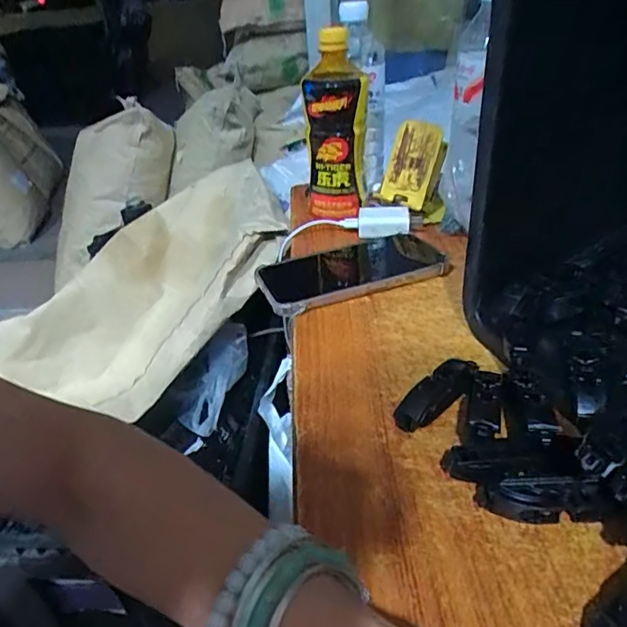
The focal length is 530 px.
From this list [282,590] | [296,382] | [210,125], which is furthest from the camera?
[210,125]

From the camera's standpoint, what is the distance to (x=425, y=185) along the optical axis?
57.3 cm

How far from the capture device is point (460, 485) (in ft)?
0.950

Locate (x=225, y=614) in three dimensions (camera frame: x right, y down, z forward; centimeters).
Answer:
(-3.2, 10.9, 19.2)

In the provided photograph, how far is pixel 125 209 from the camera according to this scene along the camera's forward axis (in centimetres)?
143.0

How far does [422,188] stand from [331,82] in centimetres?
14.6

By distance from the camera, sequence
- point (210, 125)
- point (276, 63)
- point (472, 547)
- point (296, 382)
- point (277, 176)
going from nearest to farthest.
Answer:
point (472, 547) → point (296, 382) → point (277, 176) → point (210, 125) → point (276, 63)

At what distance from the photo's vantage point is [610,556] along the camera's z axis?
0.250 metres

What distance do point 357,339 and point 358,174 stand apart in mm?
247

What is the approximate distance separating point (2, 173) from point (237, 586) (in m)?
2.309

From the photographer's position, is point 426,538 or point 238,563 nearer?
point 238,563

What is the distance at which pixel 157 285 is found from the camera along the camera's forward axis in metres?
0.829

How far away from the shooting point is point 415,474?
0.981 feet

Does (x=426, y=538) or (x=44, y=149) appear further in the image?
(x=44, y=149)

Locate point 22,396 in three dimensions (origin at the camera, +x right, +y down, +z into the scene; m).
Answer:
(-0.141, 0.040, 0.257)

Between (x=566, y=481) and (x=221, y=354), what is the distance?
0.660 m

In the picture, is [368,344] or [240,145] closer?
[368,344]

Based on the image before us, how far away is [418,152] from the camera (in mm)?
565

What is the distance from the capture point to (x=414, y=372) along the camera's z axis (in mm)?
373

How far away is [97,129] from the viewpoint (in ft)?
4.474

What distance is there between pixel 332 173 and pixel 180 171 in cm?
101.3

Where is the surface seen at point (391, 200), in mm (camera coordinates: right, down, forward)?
(91, -132, 617)

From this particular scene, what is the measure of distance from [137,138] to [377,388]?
1260 mm
